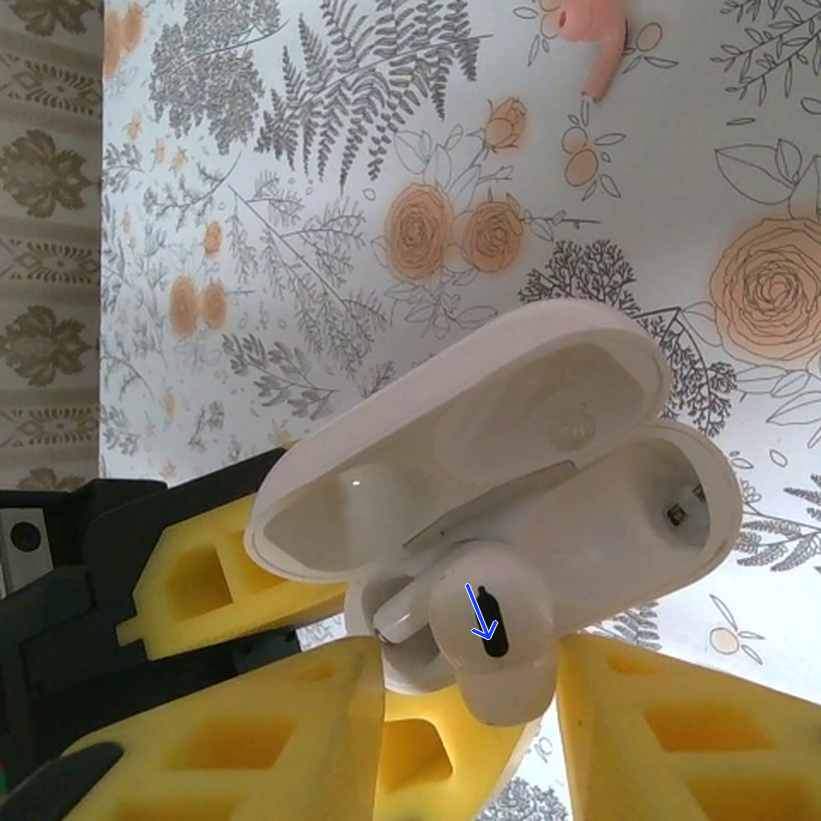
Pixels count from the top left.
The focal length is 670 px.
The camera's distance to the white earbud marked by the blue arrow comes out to 3 inches.
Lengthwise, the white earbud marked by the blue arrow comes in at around 1 inch.
